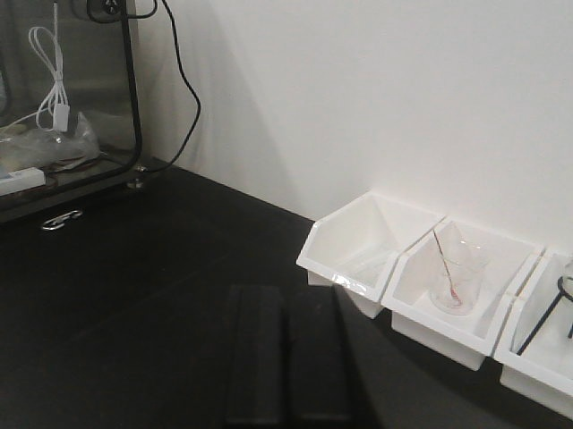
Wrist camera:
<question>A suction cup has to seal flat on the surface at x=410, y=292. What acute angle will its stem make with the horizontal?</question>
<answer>About 0 deg</answer>
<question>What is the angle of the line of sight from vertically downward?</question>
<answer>About 63 deg</answer>
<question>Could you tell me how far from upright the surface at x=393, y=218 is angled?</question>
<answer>About 4 deg</answer>
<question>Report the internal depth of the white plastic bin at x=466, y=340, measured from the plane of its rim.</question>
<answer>About 11 cm</answer>
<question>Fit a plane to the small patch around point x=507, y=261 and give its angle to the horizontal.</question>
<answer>About 73 deg</answer>
